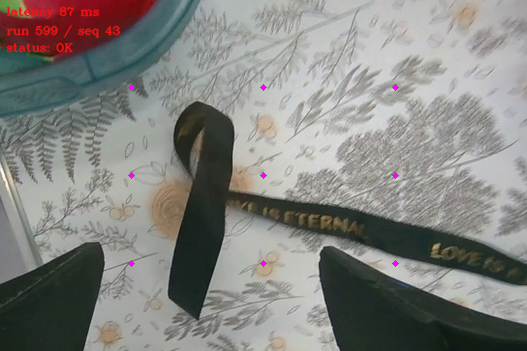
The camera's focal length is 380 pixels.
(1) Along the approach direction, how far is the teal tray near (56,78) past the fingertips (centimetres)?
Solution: Looks like 9.6 centimetres.
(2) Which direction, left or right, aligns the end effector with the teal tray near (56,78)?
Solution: From what I can see, left.
